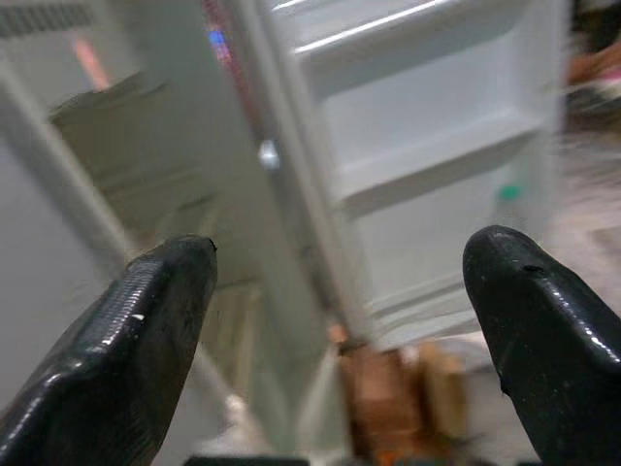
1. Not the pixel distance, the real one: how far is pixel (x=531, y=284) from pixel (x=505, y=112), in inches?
About 21.5 inches, straight-line.
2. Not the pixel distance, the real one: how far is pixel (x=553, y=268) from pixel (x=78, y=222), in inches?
About 8.8 inches, straight-line.
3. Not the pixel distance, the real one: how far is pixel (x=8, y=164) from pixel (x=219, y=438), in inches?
About 9.8 inches, straight-line.
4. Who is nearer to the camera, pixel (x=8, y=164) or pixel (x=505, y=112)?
The closer one is pixel (x=8, y=164).
